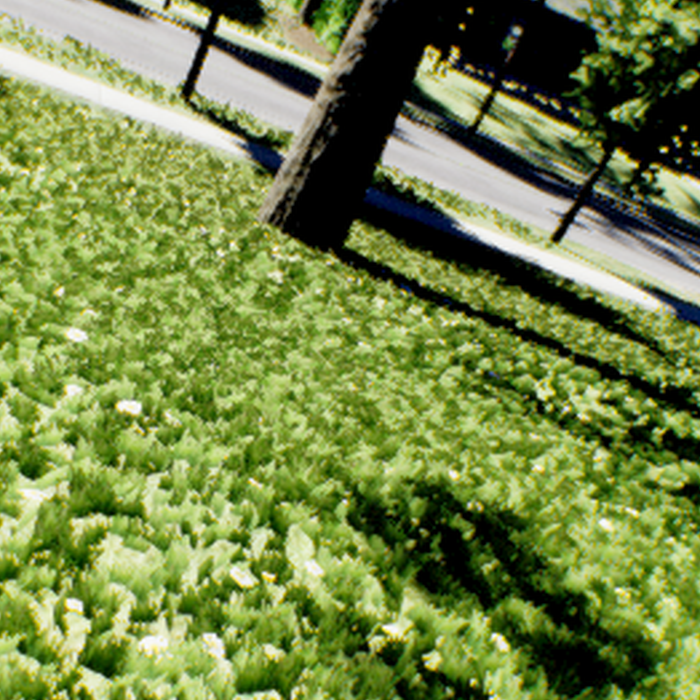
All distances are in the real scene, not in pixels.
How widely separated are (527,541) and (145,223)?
3.32 m

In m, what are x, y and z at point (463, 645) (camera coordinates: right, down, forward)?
(0.32, 0.87, 2.62)

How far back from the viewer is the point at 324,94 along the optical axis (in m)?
7.43

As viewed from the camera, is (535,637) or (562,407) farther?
(562,407)

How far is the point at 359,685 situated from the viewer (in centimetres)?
217

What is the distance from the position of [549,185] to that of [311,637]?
23.4 metres

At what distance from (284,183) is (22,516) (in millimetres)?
5830

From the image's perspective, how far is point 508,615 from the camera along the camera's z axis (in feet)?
9.13

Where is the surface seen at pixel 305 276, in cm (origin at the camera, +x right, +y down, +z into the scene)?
(-34, -52, 606)

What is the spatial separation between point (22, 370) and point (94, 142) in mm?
5823

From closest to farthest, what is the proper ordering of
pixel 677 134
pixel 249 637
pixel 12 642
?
pixel 12 642 < pixel 249 637 < pixel 677 134

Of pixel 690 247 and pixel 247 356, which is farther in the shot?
pixel 690 247

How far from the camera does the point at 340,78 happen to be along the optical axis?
733cm

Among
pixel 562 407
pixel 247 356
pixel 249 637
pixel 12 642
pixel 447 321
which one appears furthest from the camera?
pixel 447 321

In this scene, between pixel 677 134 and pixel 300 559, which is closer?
pixel 300 559

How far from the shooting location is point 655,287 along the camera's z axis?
1638cm

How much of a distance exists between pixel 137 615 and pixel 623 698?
146 centimetres

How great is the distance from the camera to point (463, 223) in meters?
14.0

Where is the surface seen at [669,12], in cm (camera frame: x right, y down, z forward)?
(456, -497, 1352)

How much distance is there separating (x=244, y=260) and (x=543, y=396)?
2187 mm

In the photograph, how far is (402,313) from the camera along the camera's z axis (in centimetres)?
645

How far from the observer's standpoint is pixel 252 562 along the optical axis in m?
2.44

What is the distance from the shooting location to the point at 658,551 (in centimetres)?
380
